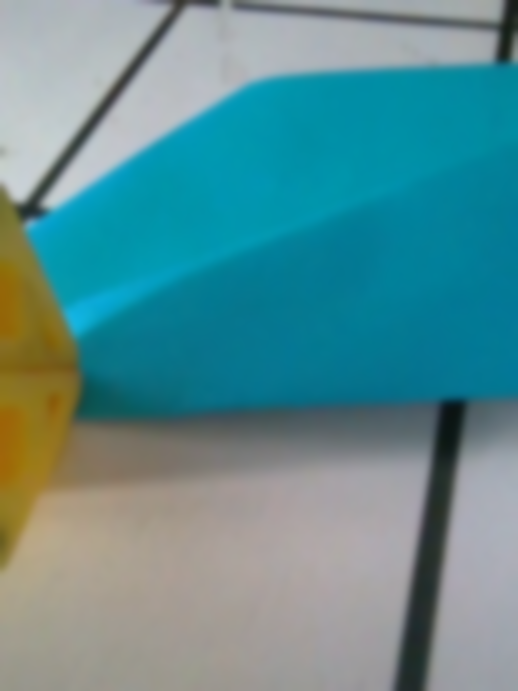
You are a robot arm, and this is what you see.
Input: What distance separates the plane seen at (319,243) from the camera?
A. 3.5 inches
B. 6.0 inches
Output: A
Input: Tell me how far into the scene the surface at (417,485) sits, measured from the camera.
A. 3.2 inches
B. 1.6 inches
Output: A
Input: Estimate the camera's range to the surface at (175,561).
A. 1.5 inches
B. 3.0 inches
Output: B
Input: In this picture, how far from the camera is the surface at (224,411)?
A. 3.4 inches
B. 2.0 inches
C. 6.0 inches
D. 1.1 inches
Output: A
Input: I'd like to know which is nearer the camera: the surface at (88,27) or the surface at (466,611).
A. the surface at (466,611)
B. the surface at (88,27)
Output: A
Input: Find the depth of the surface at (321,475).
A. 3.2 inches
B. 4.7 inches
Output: A
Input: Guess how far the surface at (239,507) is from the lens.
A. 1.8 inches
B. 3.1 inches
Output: B
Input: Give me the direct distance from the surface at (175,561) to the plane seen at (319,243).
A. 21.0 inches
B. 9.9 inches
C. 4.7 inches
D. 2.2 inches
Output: D
